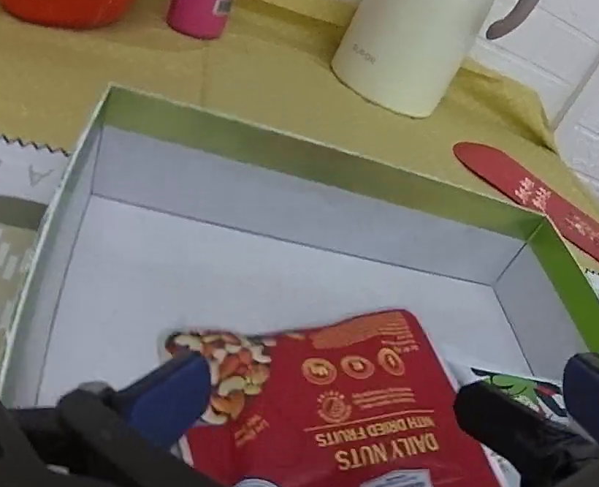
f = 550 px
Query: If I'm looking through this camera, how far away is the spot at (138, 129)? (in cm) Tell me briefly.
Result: Looking through the camera, the spot at (138, 129) is about 26.6 centimeters away.
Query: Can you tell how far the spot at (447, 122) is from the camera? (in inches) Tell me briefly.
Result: Along the camera's viewing axis, the spot at (447, 122) is 24.1 inches out.
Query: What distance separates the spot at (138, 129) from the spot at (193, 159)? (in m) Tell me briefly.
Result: Going straight from the spot at (138, 129) to the spot at (193, 159) covers 0.034 meters.
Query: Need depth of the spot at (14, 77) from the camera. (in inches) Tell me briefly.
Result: The range from the camera to the spot at (14, 77) is 13.6 inches.
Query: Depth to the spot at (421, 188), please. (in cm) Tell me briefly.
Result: Along the camera's viewing axis, the spot at (421, 188) is 30.6 centimeters out.
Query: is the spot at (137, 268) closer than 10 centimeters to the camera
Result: No
